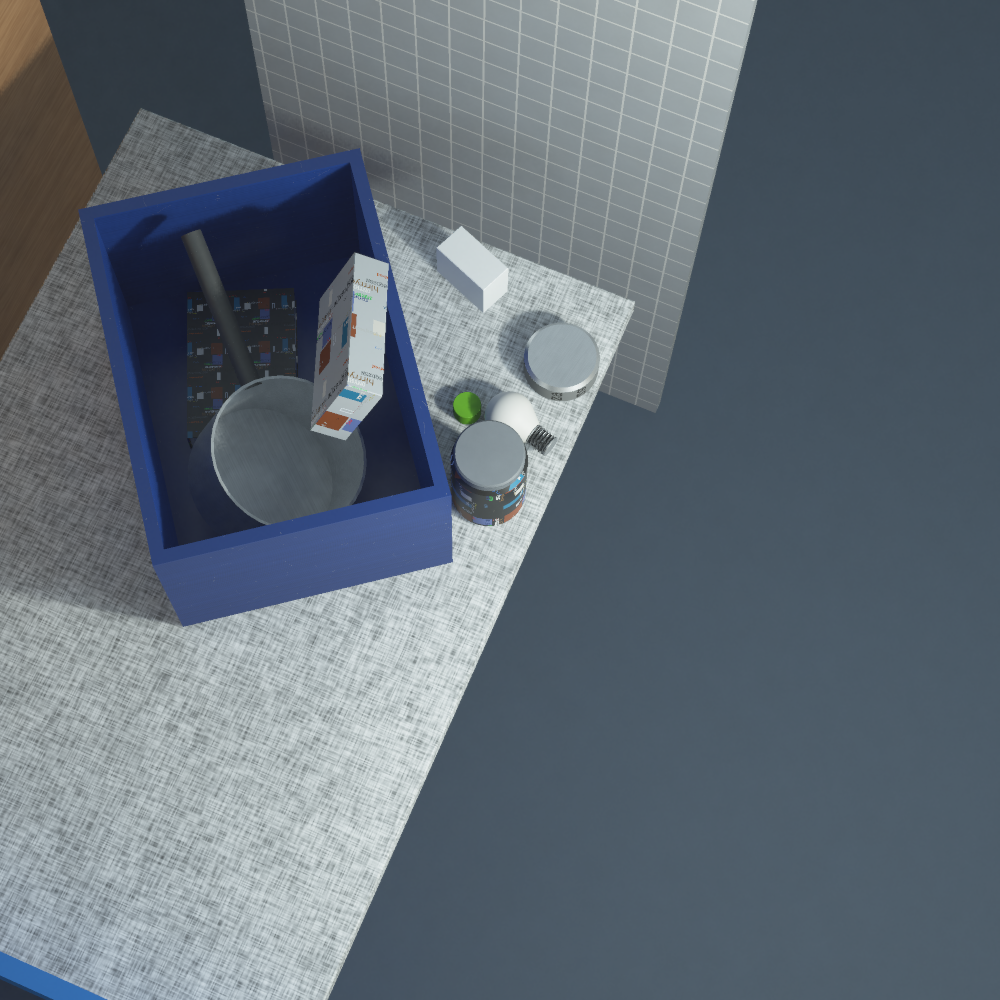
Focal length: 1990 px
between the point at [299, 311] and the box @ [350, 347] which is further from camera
the point at [299, 311]
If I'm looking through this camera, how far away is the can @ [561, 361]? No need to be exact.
2.2 m
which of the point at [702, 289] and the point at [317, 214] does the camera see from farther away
the point at [702, 289]
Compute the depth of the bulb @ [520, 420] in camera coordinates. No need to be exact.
2.2 m
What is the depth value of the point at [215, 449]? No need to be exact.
2.1 m
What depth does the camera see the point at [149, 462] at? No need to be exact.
2.0 m
